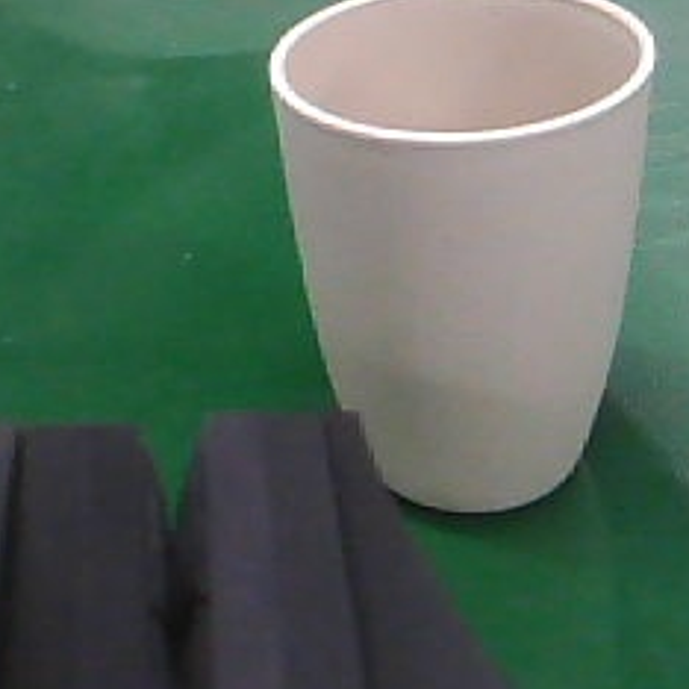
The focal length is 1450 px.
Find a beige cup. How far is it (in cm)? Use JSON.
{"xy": [466, 234], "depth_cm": 28.0}
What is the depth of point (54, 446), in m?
0.11
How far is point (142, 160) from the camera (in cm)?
48.8
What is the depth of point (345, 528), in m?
0.10
